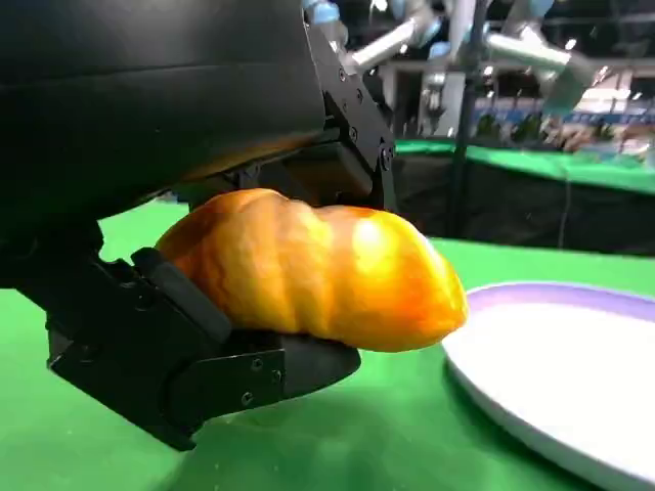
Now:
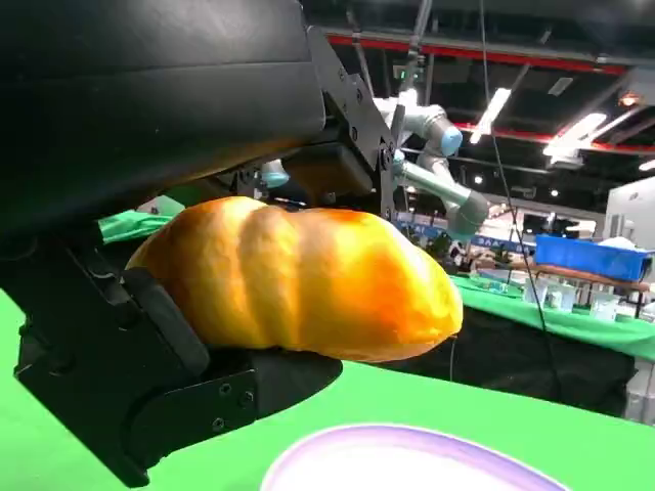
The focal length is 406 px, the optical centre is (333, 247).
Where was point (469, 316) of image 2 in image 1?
[578, 193]
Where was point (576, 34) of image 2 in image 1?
out of view
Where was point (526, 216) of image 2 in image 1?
[634, 79]
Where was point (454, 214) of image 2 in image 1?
[550, 86]
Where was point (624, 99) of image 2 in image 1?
out of view
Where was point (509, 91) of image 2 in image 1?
out of view
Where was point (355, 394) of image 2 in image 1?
[482, 268]
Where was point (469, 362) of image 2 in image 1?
[580, 240]
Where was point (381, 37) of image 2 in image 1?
out of view
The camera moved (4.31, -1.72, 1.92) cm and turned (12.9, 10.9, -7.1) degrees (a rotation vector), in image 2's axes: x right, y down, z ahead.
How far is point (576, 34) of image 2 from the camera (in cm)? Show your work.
In image 1: out of view, so can't triangulate
Depth by eye ≈ 380.8 cm
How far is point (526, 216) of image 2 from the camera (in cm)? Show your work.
In image 1: (634, 79)
Lens distortion: small
With the camera's turn undone = (634, 79) rotated by (-12.9, -10.9, 7.1) degrees = (526, 218)
Disparity in y = 218 − 216 = 2 px, too small to triangulate
Depth by eye ≈ 586.8 cm
